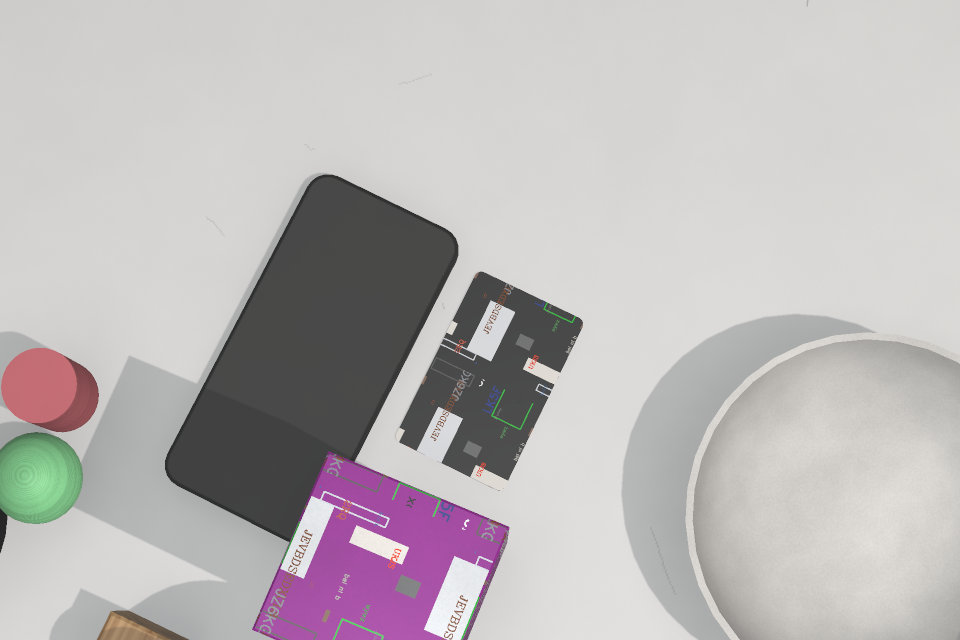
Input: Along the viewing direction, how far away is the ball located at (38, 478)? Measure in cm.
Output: 75.6 cm.
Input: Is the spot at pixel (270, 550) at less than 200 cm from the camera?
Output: Yes.
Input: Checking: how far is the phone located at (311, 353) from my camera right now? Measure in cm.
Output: 79.4 cm.
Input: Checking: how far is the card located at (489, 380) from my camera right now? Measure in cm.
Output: 79.9 cm.
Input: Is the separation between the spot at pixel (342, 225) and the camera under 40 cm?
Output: No.
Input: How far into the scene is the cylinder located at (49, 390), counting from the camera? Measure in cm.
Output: 75.9 cm.
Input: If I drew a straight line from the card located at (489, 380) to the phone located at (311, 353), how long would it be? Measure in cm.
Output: 8.0 cm.
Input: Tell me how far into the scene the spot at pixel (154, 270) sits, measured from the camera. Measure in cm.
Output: 80.9 cm.
